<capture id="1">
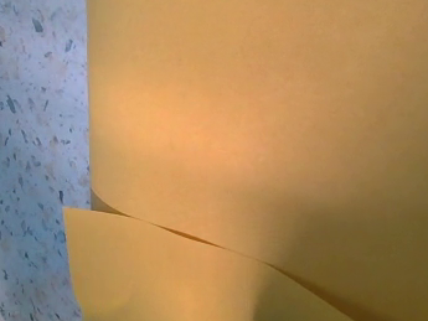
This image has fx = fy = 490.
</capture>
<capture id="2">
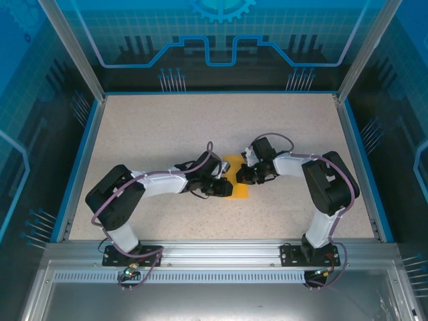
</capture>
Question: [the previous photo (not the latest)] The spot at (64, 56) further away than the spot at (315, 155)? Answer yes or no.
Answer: Yes

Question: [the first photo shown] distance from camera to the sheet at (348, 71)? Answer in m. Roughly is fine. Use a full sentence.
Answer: Relative to the camera, the sheet at (348, 71) sits at a depth of 0.07 m.

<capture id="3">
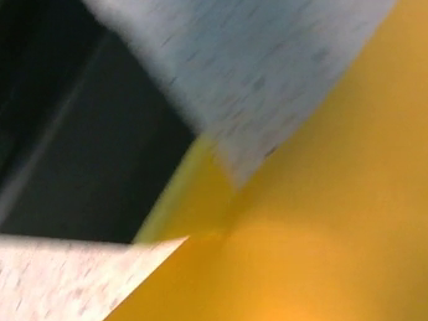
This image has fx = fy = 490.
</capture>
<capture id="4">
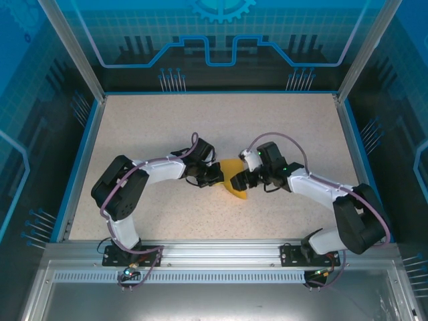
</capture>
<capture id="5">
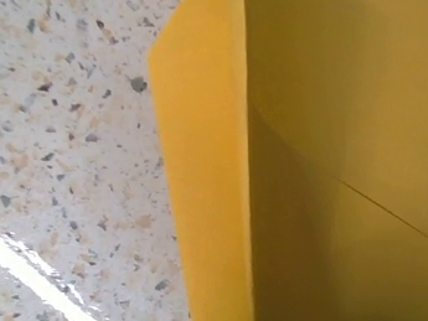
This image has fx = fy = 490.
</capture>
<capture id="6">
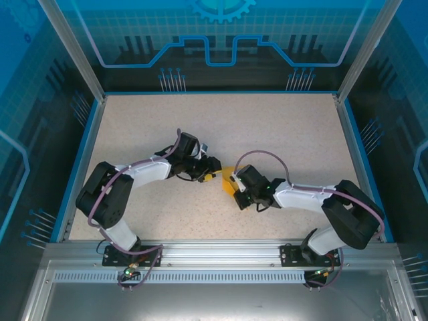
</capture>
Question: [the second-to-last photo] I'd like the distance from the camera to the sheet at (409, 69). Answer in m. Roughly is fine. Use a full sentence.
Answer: By my estimate, the sheet at (409, 69) is 0.10 m from the camera.

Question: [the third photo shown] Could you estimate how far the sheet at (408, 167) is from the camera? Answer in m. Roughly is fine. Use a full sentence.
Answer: By my estimate, the sheet at (408, 167) is 0.16 m from the camera.

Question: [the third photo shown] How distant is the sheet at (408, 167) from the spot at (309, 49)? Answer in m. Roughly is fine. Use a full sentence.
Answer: The distance of the spot at (309, 49) from the sheet at (408, 167) is about 0.06 m.

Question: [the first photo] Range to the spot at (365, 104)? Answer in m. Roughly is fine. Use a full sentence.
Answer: The spot at (365, 104) lies at roughly 0.07 m from the camera.

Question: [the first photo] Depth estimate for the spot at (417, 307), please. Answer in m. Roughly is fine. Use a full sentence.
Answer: The spot at (417, 307) lies at roughly 0.07 m from the camera.

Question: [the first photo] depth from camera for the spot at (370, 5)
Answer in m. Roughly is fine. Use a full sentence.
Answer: The distance between the lens and the spot at (370, 5) is 0.07 m.

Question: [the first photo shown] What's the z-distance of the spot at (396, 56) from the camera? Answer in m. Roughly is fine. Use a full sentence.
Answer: Looking through the camera, the spot at (396, 56) is about 0.06 m away.

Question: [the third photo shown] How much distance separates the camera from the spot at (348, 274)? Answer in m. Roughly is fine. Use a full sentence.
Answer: The spot at (348, 274) lies at roughly 0.16 m from the camera.

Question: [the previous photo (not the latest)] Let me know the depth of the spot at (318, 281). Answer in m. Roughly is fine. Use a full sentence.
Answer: The distance between the lens and the spot at (318, 281) is 0.10 m.

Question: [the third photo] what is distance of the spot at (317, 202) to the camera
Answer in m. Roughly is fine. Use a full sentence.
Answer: By my estimate, the spot at (317, 202) is 0.17 m from the camera.

